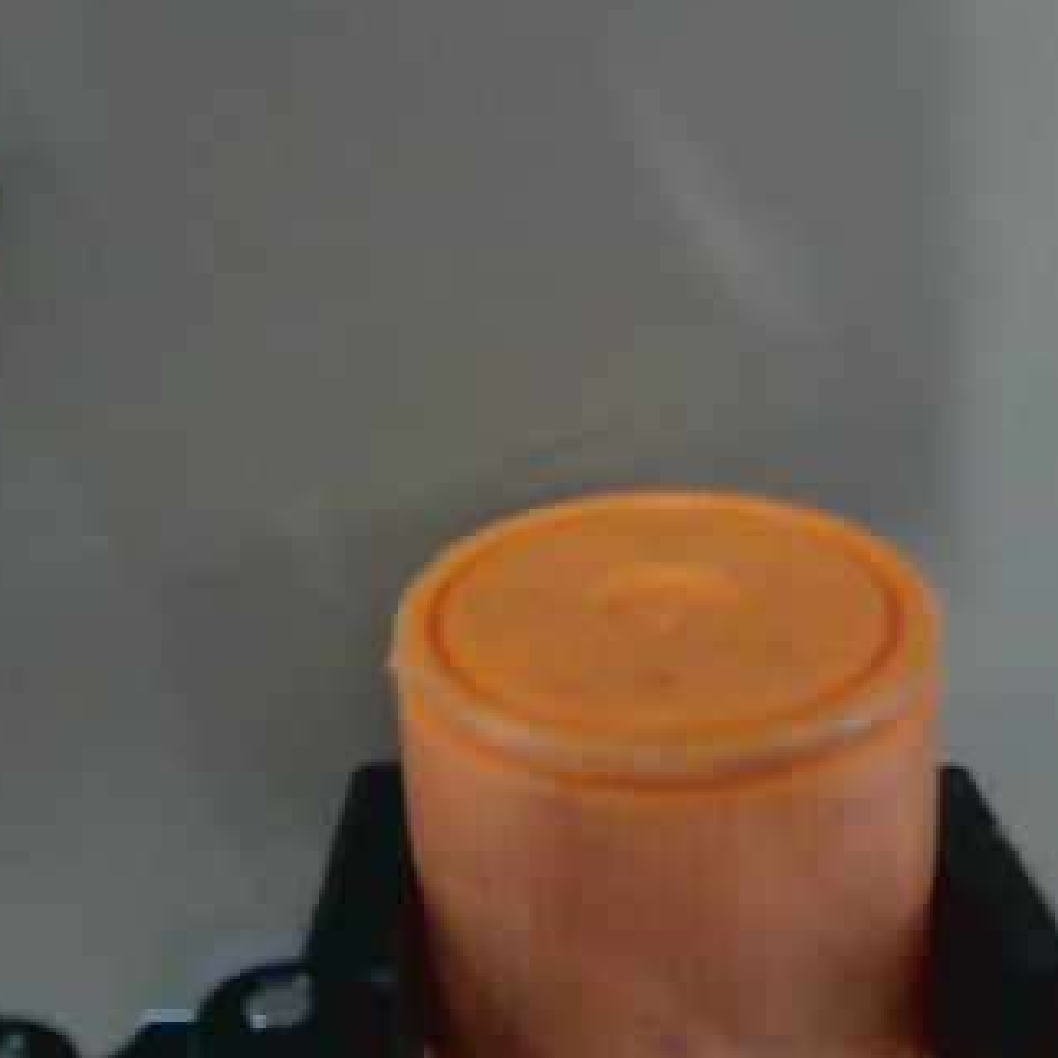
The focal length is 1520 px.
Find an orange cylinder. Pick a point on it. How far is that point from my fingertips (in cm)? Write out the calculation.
Where the fingertips would meet: at (656, 851), depth ≈ 16.0 cm
Orange cylinder: at (671, 691), depth ≈ 11.8 cm
Ahead = object depth - fingertip depth = 11.8 - 16.0 = -4.2 cm
Right of the fingertips ≈ -0.2 cm
Down from the fingertips ≈ -2.8 cm
Total distance = √(ahead² + right² + down²) = √((-4.2)² + (-0.2)² + (-2.8)²) = 5.1 cm
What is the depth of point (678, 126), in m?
0.146
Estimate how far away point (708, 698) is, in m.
0.117
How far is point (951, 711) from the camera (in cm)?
17.3
